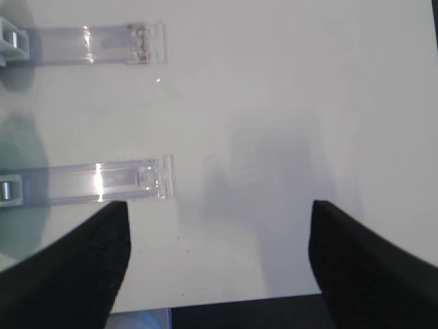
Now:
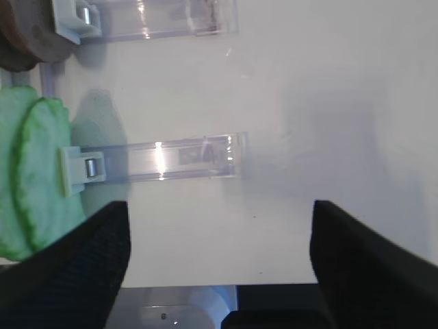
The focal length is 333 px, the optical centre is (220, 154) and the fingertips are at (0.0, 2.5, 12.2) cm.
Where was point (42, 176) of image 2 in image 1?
out of view
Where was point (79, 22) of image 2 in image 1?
[6, 46]
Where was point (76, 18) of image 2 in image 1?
[3, 42]
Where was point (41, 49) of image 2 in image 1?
out of view
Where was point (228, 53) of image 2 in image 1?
[156, 82]
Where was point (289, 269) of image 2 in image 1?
[219, 288]
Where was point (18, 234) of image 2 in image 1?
out of view
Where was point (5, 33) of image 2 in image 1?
out of view
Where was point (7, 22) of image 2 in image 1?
out of view
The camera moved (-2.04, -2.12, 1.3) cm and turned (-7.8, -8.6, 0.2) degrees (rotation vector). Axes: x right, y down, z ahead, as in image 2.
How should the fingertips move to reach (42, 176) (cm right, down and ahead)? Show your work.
In image 1: out of view, so can't triangulate
Estimated depth ≈ 22.0 cm
Right of the camera ≈ -11.6 cm
Down from the camera ≈ 1.5 cm
From the fingertips = (right, down, depth) - fingertips = (-11.6, 1.5, 22.0) - (0.0, 2.5, 12.2) = (-11.6, -1.0, 9.8) cm
Would closing now pinch that exact spot? no
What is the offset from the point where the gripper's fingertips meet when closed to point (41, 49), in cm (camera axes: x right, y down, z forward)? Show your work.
In image 1: out of view, so can't triangulate
Estimated depth ≈ 23.6 cm
Right of the camera ≈ -12.6 cm
Down from the camera ≈ -7.3 cm
From the fingertips = (right, down, depth) - fingertips = (-12.6, -7.3, 23.6) - (0.0, 2.5, 12.2) = (-12.6, -9.8, 11.4) cm
Would closing now pinch that exact spot? no
